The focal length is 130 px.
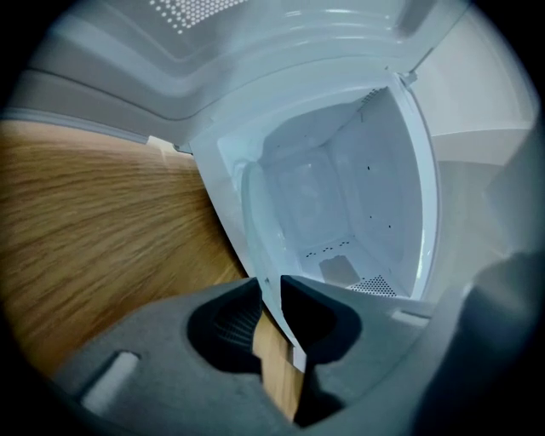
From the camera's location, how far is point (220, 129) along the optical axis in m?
0.09

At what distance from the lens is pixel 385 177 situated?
15.6 cm

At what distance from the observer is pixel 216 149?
0.10m

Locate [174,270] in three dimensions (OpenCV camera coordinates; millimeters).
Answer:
(-68, 39, 74)

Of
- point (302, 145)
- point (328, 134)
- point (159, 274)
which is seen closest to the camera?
point (159, 274)

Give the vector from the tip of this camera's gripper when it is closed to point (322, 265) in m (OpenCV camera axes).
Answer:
(0.121, 0.074, 0.193)

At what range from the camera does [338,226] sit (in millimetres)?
356

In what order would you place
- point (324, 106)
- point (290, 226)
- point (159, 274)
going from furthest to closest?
1. point (290, 226)
2. point (324, 106)
3. point (159, 274)

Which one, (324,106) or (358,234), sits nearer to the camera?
(324,106)

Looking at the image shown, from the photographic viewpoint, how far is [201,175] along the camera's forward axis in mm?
106

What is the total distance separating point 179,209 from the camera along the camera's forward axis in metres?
0.10

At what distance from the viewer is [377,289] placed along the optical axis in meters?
0.17

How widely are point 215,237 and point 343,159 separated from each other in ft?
0.97

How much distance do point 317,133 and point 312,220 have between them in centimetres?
23.5

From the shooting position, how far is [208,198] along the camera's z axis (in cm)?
13.9

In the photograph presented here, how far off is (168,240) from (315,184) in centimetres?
34.4

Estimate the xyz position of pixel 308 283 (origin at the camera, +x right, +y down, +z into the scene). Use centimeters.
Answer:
(2.5, 4.7, 8.1)

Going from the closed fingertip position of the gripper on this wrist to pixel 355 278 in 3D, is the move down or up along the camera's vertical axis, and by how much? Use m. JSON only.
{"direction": "down", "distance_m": 0.074}

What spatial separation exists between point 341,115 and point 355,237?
0.31m

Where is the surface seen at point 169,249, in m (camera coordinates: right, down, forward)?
(-0.073, 0.025, 0.076)

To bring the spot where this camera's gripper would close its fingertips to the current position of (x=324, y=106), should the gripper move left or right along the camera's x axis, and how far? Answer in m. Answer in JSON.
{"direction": "right", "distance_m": 0.047}

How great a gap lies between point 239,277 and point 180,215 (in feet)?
0.32

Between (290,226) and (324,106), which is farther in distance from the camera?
(290,226)

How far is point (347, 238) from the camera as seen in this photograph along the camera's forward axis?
34.8cm

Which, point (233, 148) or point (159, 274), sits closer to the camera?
point (159, 274)

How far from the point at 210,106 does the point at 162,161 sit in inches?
2.53

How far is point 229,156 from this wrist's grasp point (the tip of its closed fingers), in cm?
12.1
